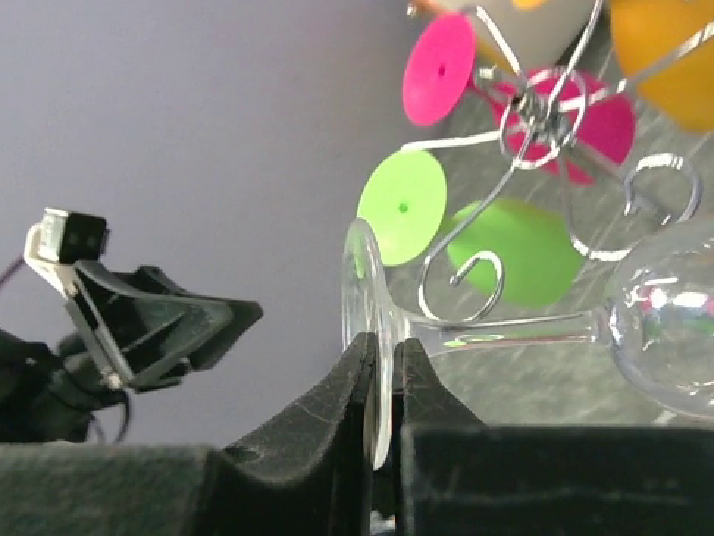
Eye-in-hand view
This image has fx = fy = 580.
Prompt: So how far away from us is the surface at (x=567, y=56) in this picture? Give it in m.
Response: About 0.748 m.

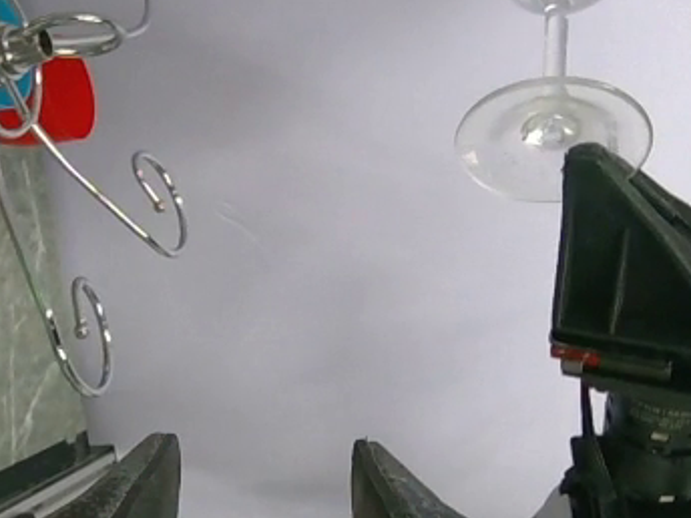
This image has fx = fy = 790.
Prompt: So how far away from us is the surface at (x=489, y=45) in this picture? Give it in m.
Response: About 0.825 m.

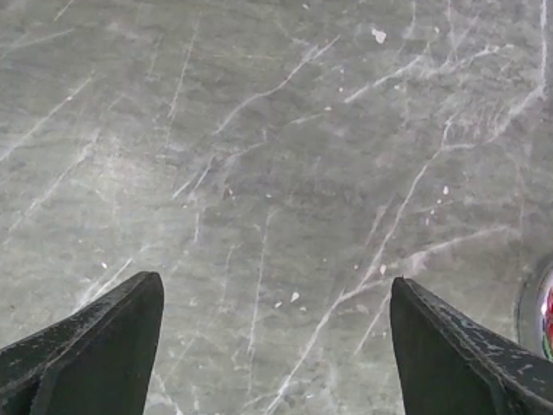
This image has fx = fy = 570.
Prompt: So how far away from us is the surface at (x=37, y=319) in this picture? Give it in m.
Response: About 0.343 m.

